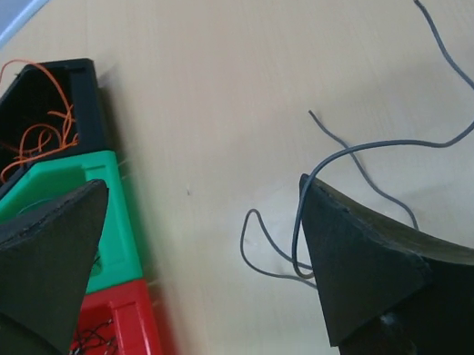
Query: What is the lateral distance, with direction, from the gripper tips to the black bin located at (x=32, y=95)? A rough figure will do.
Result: Left: 0.20 m.
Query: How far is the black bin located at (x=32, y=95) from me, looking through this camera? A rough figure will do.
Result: Approximately 0.40 m.
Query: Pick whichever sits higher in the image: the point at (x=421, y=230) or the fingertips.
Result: The fingertips.
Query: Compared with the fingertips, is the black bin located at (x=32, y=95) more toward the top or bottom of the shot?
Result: Top.
